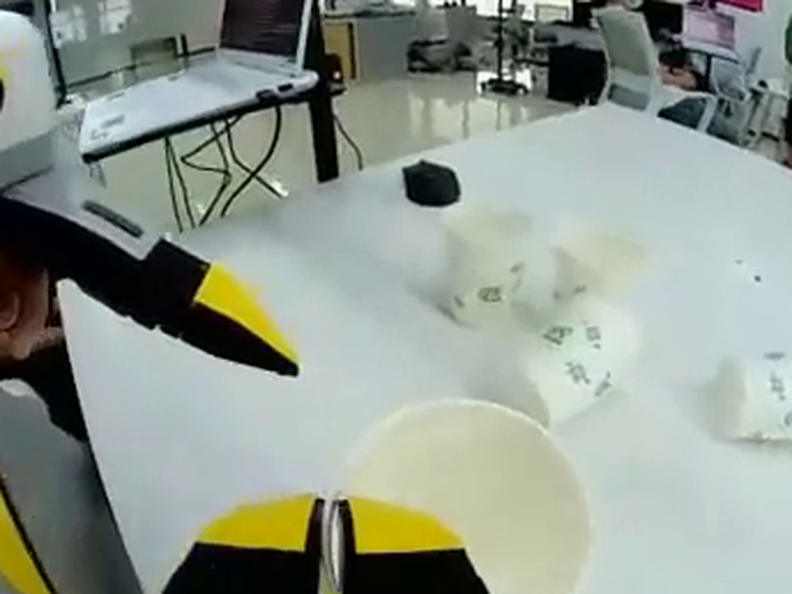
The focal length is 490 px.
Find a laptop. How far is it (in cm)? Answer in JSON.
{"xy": [282, 17], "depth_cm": 51.2}
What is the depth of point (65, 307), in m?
0.448
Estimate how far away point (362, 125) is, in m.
3.464
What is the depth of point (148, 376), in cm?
35.4
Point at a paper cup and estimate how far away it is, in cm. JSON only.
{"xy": [486, 235], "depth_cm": 33.2}
